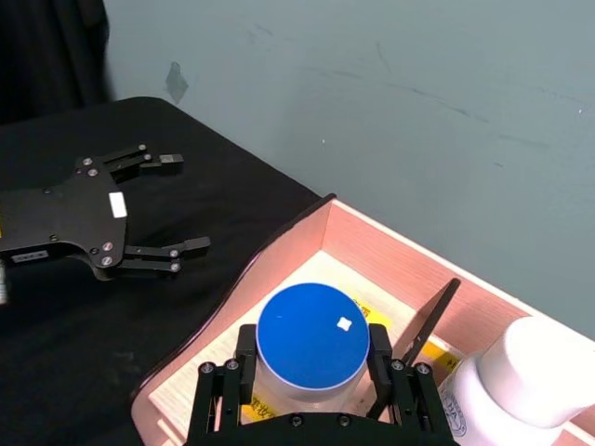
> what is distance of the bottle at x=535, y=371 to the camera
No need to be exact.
13cm.
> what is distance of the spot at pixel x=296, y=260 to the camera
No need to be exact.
29cm.
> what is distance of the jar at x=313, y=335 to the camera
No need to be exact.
16cm.
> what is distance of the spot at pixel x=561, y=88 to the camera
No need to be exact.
29cm.
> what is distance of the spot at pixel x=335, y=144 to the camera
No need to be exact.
47cm.
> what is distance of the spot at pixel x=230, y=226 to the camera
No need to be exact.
45cm.
